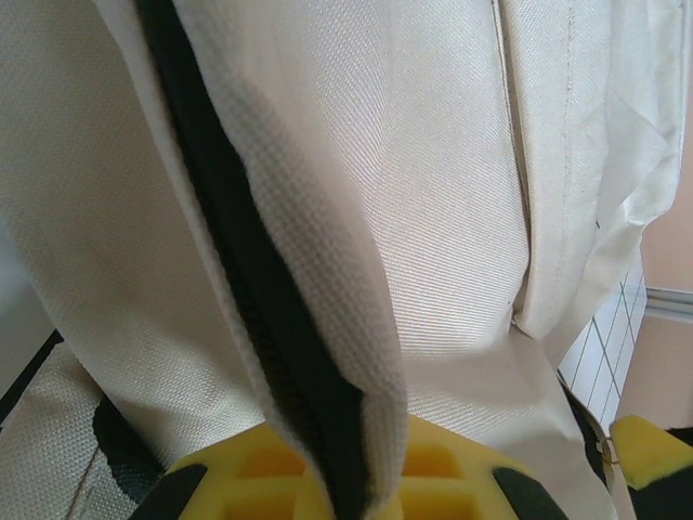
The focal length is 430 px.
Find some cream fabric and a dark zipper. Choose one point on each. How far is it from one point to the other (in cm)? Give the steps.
Cream fabric: pixel (409, 135), depth ≈ 14.6 cm
Dark zipper: pixel (318, 403), depth ≈ 5.7 cm
Gap across the image ≈ 6.7 cm
Depth gap = 14.6 - 5.7 = 8.9 cm
Distance = sqrt(gap across the image^2 + depth gap^2) = sqrt(6.7^2 + 8.9^2) = 11.1 cm
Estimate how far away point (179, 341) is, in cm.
10.9
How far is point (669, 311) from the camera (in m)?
0.793
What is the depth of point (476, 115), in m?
0.166
